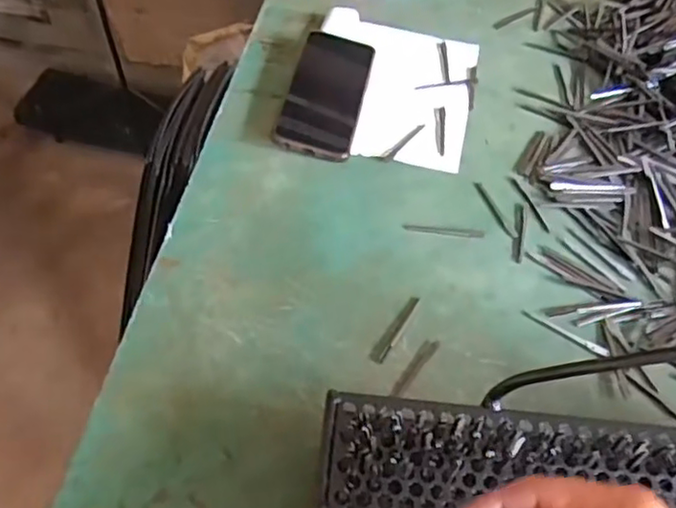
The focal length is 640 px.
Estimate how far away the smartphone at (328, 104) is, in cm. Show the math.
Opposite edges: (342, 37), (307, 153)
True size across the line of sight ≈ 12.1 cm
Size in pixels = √((342 − 307)² + (153 − 37)²) = 121 px
Distance = focal length × true size / size in pixels = 640 × 12.1 / 121 = 64.0 cm
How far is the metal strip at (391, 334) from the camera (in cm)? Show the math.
Opposite edges: (419, 297), (373, 361)
True size across the line of sight ≈ 5.9 cm
Size in pixels = √((419 − 373)² + (361 − 297)²) = 79 px
Distance = focal length × true size / size in pixels = 640 × 5.9 / 79 = 47.8 cm
